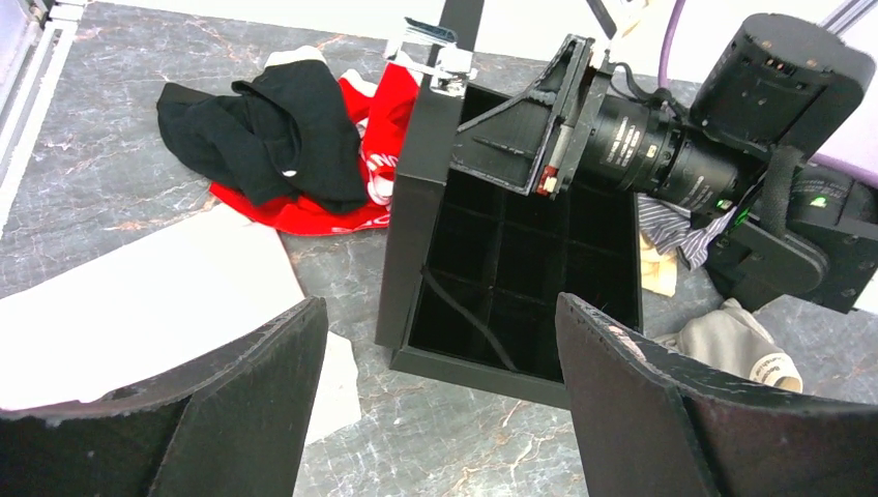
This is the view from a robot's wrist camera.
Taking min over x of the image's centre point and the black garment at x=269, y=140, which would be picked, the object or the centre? The object.
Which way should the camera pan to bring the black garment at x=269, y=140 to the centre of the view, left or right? Left.
